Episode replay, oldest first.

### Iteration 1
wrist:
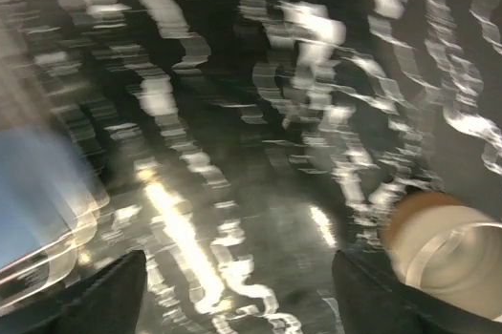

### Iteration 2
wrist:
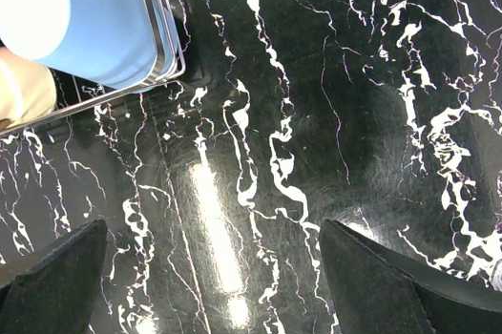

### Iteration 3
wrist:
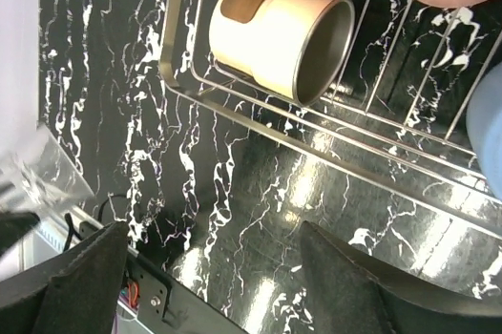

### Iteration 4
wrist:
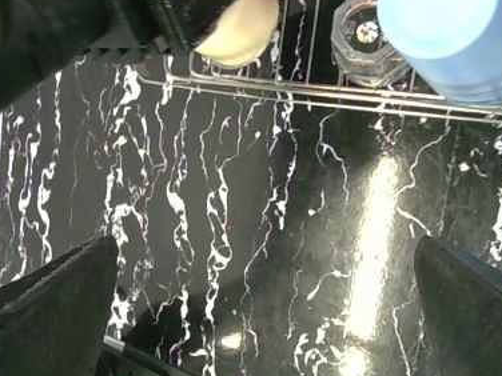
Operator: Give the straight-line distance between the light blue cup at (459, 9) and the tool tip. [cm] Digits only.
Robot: 16.9
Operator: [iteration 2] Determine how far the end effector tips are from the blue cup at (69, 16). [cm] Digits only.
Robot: 16.4
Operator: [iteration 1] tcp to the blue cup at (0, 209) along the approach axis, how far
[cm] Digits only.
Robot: 5.4
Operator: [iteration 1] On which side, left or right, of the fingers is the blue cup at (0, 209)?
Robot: left
